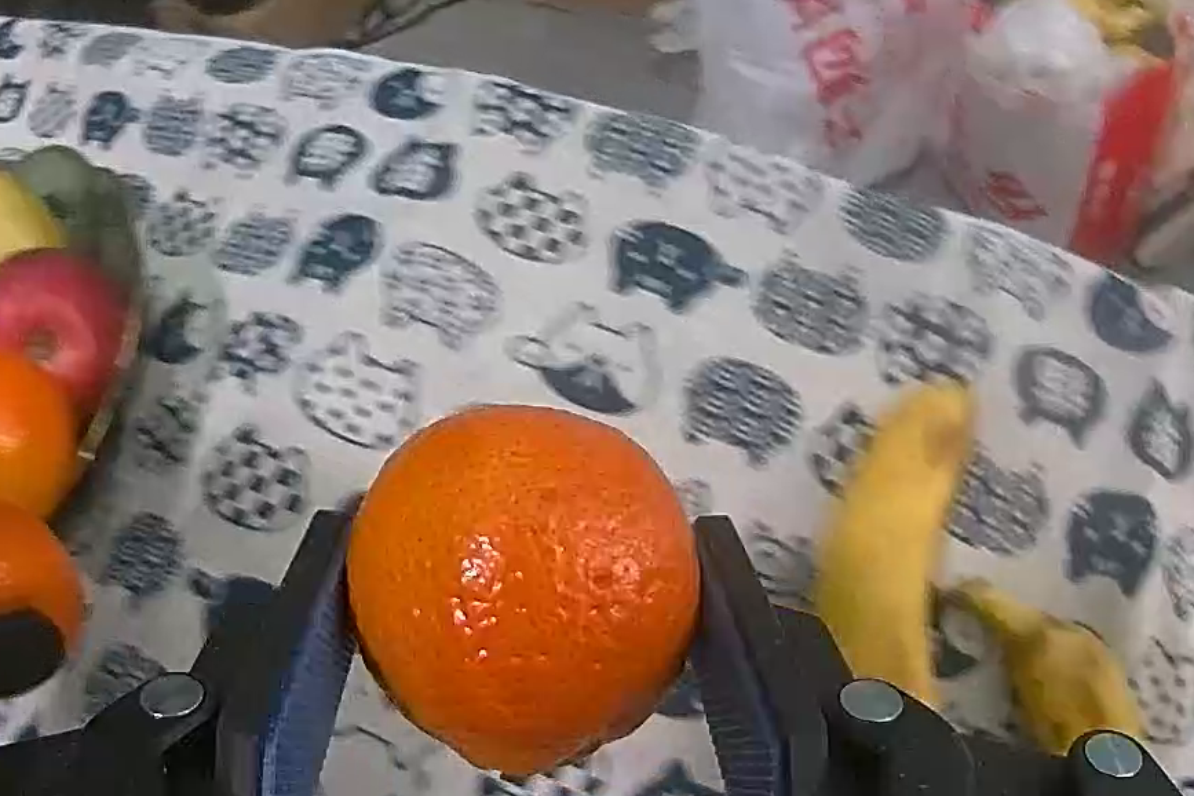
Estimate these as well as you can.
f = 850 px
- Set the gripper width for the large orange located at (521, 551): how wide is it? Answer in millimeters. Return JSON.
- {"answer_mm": 42}
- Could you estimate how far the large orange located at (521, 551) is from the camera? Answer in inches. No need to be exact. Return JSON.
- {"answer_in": 4}
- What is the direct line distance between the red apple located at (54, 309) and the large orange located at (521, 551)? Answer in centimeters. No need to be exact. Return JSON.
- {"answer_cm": 26}
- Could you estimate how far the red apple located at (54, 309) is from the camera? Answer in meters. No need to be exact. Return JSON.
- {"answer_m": 0.28}
